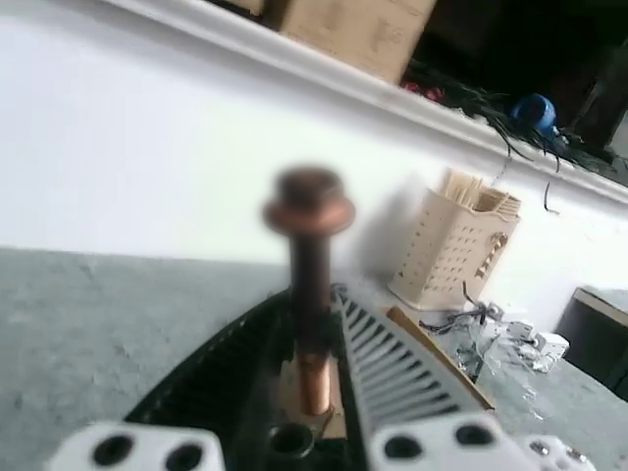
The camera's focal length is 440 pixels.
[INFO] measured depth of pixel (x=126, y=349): 34 cm
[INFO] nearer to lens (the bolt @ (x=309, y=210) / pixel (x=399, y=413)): Pixel (x=399, y=413)
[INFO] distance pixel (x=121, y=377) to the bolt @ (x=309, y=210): 27 cm
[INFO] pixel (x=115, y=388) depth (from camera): 30 cm
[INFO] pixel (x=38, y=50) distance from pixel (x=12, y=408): 28 cm
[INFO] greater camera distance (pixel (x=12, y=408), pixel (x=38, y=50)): Pixel (x=38, y=50)
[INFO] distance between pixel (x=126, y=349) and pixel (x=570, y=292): 104 cm
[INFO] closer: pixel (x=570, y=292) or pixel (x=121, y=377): Pixel (x=121, y=377)
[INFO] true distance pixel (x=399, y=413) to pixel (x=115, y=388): 28 cm
